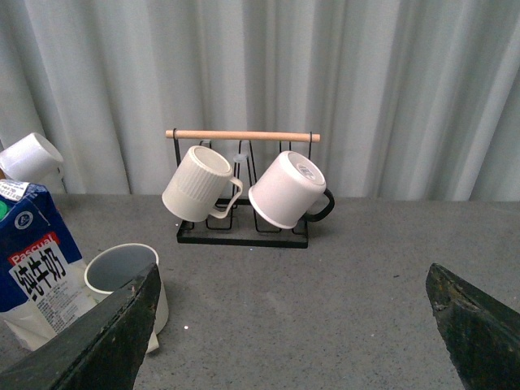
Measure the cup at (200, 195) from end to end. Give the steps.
Actual size ~ 11.4 cm
Endpoints: (186, 219), (223, 157)
Size in the image = sqrt((223 - 186)**2 + (219 - 157)**2) = 72 px
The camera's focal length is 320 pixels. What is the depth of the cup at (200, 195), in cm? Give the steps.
Depth = focal length * actual size / size in the image = 320 * 11.4 / 72 = 50.7 cm
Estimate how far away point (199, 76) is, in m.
0.606
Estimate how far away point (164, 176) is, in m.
0.690
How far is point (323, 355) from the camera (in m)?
0.380
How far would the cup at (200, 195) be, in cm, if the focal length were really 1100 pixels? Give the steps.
Depth = focal length * actual size / size in the image = 1100 * 11.4 / 72 = 174.2 cm
